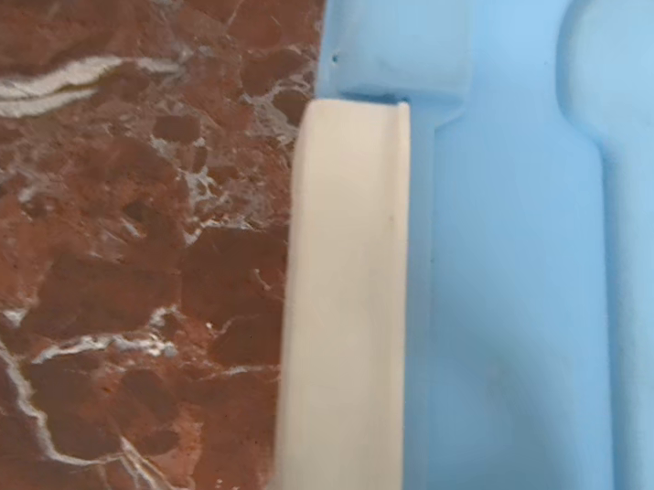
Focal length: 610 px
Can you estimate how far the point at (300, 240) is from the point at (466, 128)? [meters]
0.037
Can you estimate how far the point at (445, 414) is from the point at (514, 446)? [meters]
0.013
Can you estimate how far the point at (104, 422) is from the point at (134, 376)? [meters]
0.020
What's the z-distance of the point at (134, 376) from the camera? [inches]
10.8
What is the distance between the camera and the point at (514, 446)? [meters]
0.104
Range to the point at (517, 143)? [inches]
4.4
